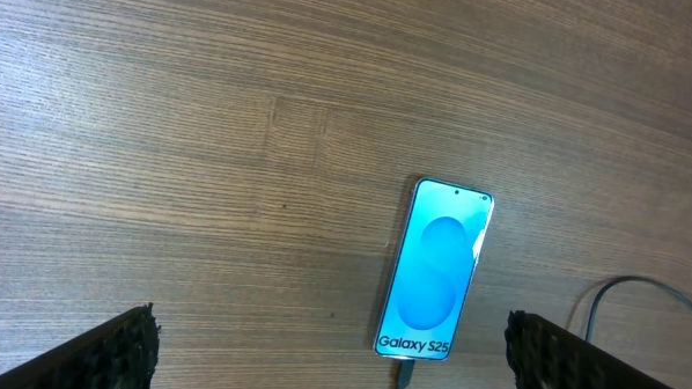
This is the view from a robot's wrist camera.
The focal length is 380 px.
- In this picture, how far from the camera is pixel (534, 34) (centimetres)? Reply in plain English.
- The distance between the lens and pixel (534, 34) is 30.5cm.
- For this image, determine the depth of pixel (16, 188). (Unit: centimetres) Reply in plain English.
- Measured from the camera, pixel (16, 188) is 22.1cm away.
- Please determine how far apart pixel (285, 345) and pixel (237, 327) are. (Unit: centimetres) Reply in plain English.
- Pixel (285, 345) and pixel (237, 327) are 3.9cm apart.
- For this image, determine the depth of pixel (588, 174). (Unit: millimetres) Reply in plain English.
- Seen from the camera, pixel (588, 174) lies at a depth of 341mm.
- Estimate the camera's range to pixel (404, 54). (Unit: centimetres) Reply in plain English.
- Measured from the camera, pixel (404, 54) is 27.7cm away.
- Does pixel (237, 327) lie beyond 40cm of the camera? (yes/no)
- No
